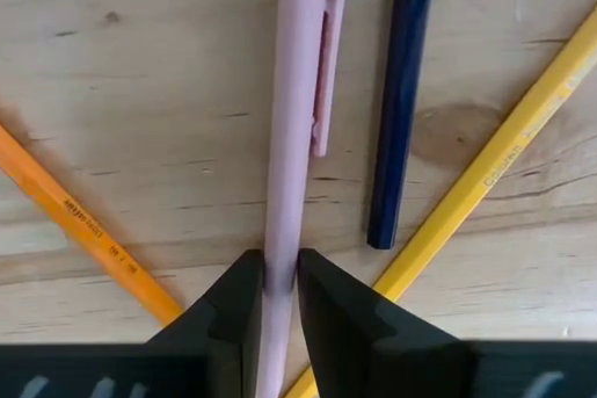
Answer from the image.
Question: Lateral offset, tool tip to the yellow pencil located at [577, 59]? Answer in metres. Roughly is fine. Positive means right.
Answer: +0.06

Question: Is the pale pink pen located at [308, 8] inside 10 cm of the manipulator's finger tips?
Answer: yes

